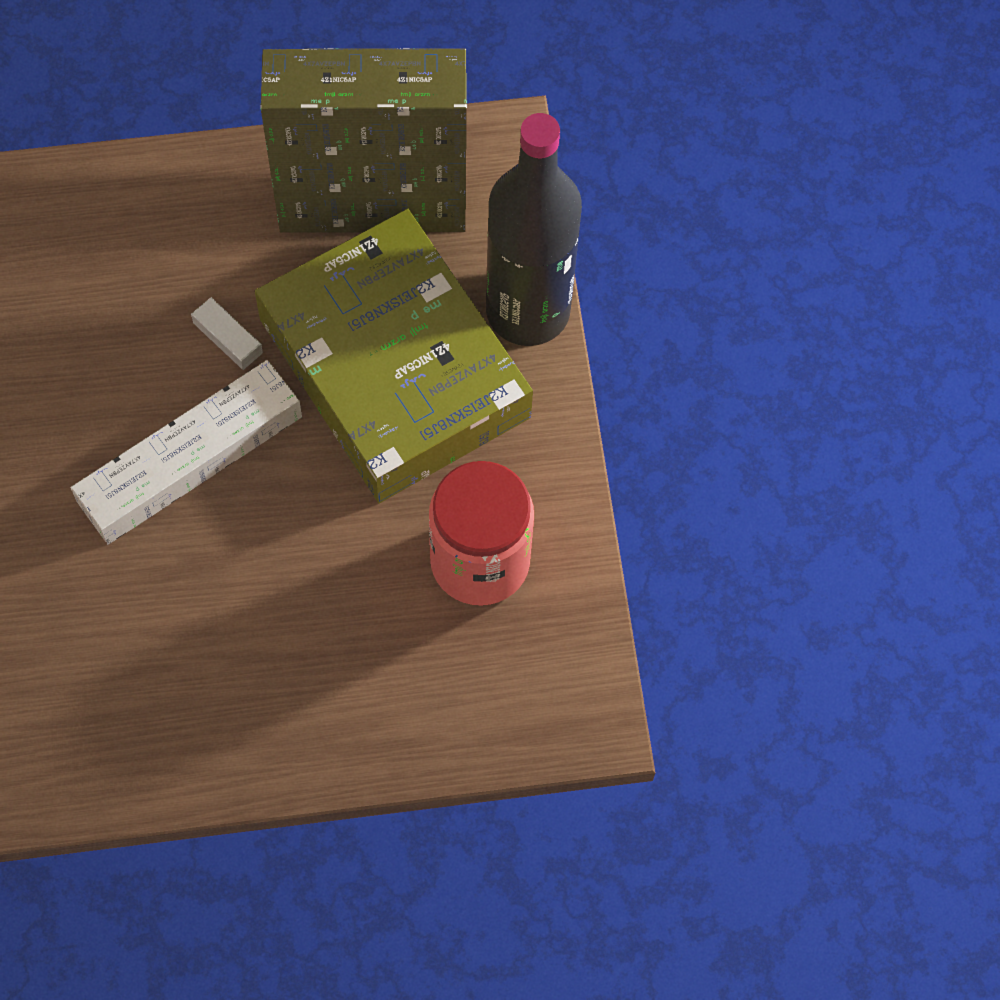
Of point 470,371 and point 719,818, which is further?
point 719,818

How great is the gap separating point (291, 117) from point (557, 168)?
234mm

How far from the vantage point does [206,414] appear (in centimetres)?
186.0

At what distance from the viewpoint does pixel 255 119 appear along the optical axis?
299.5cm

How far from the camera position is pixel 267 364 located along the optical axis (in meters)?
1.88

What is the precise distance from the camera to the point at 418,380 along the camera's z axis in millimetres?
1851

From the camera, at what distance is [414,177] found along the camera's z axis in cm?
187.9

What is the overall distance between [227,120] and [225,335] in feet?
3.80

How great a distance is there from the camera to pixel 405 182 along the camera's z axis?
6.191 feet

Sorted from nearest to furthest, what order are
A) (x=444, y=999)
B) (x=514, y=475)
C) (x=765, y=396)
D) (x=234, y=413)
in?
(x=514, y=475) → (x=234, y=413) → (x=444, y=999) → (x=765, y=396)

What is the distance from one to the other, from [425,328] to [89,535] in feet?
1.11

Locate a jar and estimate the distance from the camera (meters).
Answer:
(480, 533), 1.727 meters

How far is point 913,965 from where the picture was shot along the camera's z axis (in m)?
2.58

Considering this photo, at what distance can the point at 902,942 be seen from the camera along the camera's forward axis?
8.507ft

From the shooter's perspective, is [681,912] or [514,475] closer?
[514,475]

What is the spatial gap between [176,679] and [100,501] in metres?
0.16

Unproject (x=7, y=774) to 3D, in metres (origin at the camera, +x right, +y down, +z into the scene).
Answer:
(-0.403, 0.224, 1.778)

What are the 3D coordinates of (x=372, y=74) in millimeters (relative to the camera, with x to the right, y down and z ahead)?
(-105, -349, 1786)
